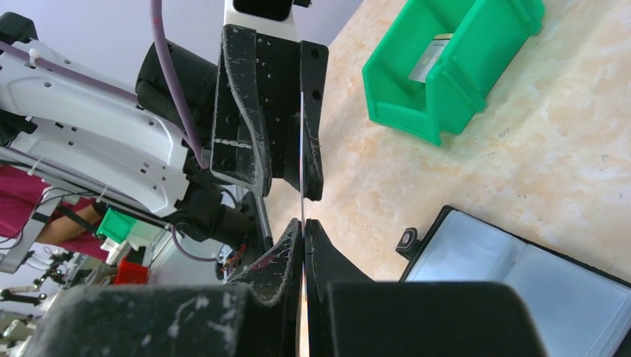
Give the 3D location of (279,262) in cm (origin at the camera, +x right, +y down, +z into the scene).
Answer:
(-1.0, 2.3, 9.1)

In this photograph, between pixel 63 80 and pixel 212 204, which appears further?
pixel 212 204

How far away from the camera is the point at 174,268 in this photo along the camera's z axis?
2.638 ft

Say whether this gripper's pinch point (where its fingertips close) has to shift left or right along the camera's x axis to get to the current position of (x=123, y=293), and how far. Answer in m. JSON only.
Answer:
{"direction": "left", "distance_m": 0.016}

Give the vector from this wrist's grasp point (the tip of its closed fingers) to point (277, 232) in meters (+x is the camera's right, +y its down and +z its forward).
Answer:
(-0.058, 0.062, 0.366)

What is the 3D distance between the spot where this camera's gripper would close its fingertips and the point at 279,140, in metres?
0.089

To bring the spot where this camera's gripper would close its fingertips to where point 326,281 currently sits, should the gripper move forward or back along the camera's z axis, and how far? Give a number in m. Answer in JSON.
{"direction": "back", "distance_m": 0.072}

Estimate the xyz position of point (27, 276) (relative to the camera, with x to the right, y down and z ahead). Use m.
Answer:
(-2.289, 0.761, 2.529)

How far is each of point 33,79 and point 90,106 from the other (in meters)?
0.049

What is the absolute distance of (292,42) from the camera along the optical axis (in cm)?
22.5

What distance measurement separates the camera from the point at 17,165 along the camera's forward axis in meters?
0.675

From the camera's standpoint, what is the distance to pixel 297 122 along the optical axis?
21.2 cm

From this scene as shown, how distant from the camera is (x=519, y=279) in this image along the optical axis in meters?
0.218

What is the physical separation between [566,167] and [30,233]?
36.70 inches

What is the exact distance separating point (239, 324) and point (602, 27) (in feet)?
1.201

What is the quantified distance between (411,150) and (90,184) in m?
0.739

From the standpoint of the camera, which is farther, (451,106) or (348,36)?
(348,36)

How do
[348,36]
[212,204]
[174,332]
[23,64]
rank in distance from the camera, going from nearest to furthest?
[174,332] → [23,64] → [212,204] → [348,36]

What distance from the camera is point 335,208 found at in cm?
42.7

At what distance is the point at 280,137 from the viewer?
22.1 centimetres

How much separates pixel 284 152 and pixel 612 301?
0.699 ft

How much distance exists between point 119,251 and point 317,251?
4.728 ft

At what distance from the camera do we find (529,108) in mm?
281

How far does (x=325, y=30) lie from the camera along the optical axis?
70.5cm

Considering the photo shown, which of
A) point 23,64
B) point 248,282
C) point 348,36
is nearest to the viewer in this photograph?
point 248,282

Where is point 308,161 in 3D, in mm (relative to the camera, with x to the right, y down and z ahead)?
(-4, -11, 179)

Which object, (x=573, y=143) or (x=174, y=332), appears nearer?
(x=174, y=332)
